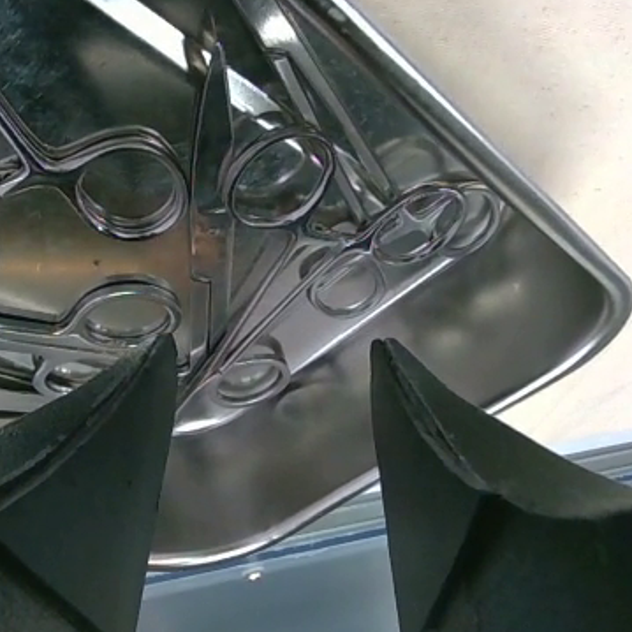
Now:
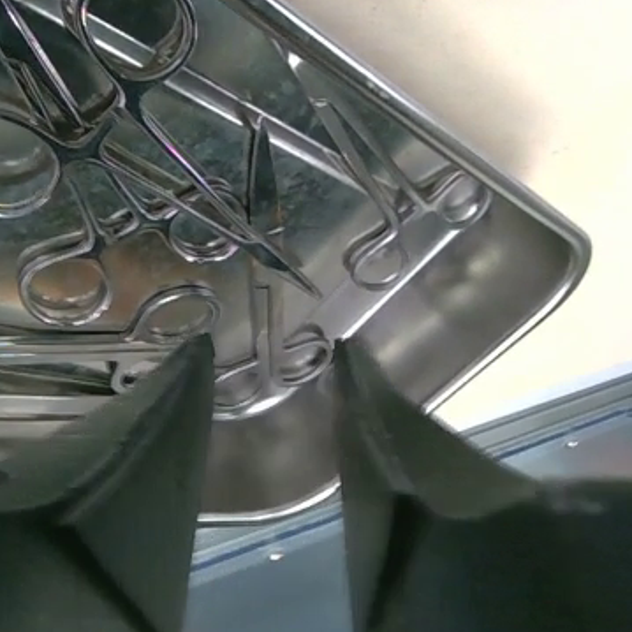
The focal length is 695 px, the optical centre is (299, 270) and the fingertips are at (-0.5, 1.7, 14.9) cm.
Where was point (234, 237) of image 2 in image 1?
[167, 212]
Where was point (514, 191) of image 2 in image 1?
[538, 207]
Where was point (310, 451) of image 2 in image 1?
[255, 487]
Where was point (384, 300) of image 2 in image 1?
[355, 325]
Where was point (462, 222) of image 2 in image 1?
[462, 248]
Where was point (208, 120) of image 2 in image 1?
[133, 49]
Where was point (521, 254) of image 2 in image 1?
[539, 295]
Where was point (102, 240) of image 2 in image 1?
out of view
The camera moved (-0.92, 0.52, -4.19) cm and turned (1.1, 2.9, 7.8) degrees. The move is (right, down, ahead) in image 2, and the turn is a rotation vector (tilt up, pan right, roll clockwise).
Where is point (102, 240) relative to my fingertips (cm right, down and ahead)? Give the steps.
Same point in image 1: out of view, so can't triangulate
Estimated depth: about 18.7 cm
Right of the camera = (x - centre x) * depth / focal length = (102 - 299) * 18.7 / 695 = -5.3 cm
Down from the camera = (y - centre y) * depth / focal length = (240 - 270) * 18.7 / 695 = -0.8 cm
From the fingertips = (right, down, depth) - fingertips = (-5.3, -0.8, 18.7) - (-0.5, 1.7, 14.9) = (-4.8, -2.5, 3.8) cm
Between the fingers? no
